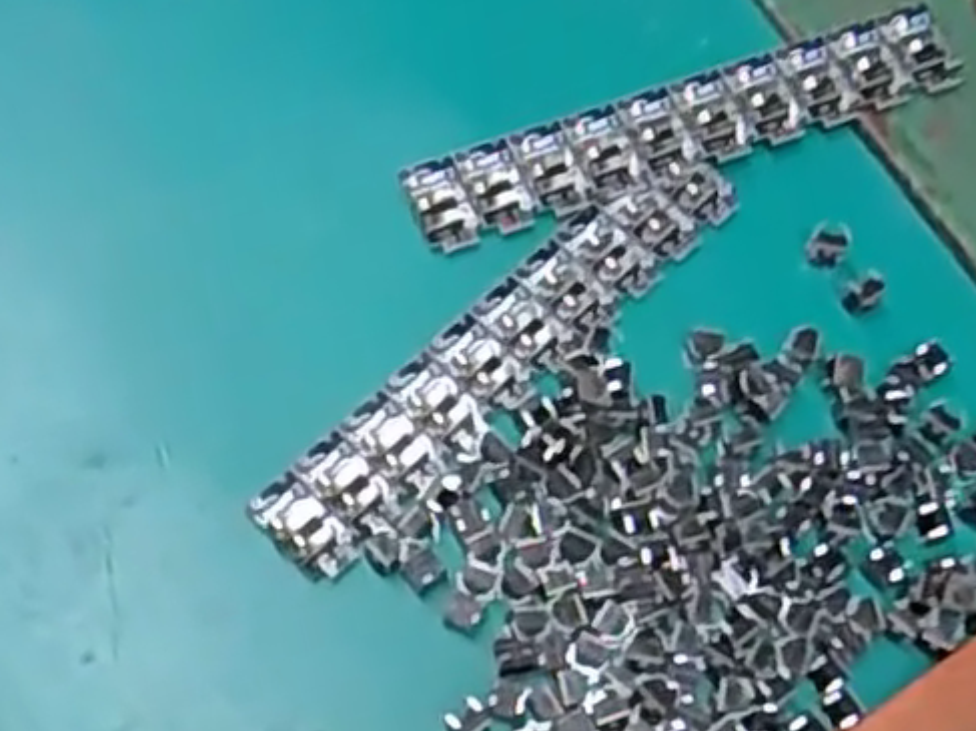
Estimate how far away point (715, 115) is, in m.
0.258
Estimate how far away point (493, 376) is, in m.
0.243
